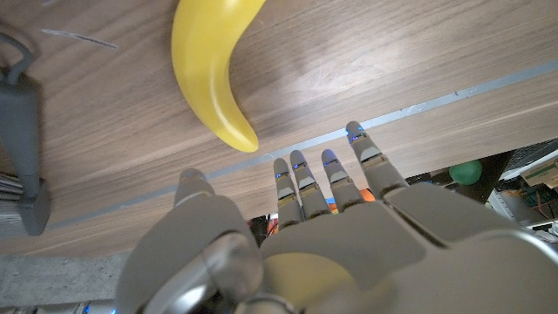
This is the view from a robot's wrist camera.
[INFO] line length the banana near x=209, y=64 to point x=106, y=151 (inches): 7.1
[INFO] closest to lens, point x=106, y=151 or the banana near x=209, y=64: banana near x=209, y=64
[INFO] nearer the camera, point x=248, y=149 or point x=176, y=98: point x=176, y=98
[INFO] point x=354, y=45 to point x=176, y=98 straight line (inches): 6.5
[INFO] farther from lens, point x=354, y=45 or point x=100, y=186: point x=100, y=186
[INFO] additional distance point x=496, y=179 beyond point x=418, y=170 (inches): 2.6
